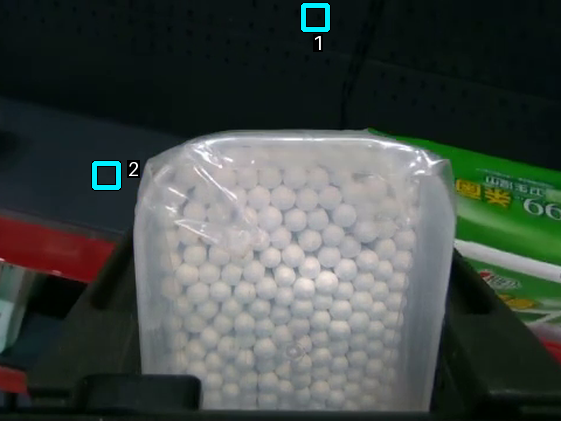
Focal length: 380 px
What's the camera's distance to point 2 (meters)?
0.322 m
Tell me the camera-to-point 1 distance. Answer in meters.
0.438 m
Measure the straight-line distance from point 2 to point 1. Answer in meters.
0.290 m
